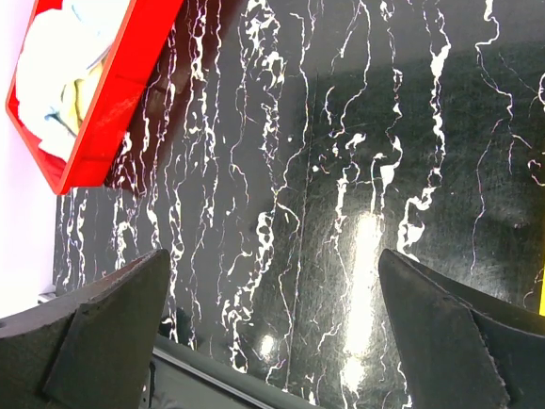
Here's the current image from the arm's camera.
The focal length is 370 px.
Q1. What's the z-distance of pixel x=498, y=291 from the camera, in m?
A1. 0.30

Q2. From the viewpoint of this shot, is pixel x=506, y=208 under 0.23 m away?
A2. no

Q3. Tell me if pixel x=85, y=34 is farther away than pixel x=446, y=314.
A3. yes

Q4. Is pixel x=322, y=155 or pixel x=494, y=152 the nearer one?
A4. pixel x=494, y=152

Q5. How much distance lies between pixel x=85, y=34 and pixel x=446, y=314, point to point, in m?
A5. 0.66

